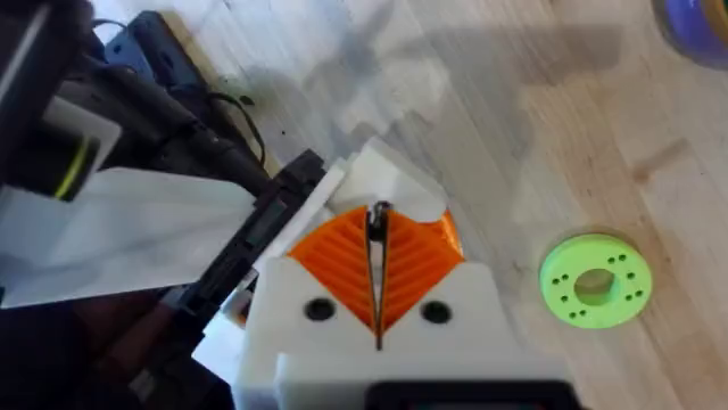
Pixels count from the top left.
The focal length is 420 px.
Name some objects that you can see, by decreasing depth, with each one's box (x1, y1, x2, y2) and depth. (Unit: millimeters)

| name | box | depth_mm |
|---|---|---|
| lime green plastic disc | [539, 233, 652, 329] | 382 |
| purple round object | [662, 0, 728, 65] | 267 |

